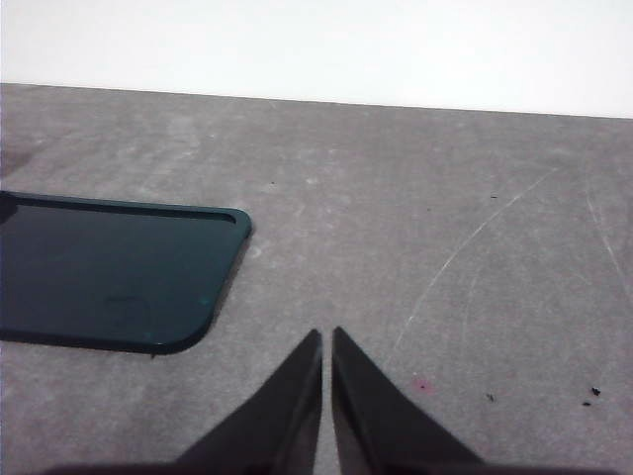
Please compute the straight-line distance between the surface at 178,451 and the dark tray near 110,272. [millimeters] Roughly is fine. 157 mm or so.
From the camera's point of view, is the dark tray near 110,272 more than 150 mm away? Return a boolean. True
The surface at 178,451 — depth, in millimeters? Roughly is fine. The surface at 178,451 sits about 217 mm away.
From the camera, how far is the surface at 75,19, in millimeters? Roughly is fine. The camera is 661 mm from the surface at 75,19.
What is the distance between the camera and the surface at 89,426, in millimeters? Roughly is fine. Its depth is about 227 mm.
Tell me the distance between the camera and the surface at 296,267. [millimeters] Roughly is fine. Maybe 343 mm.
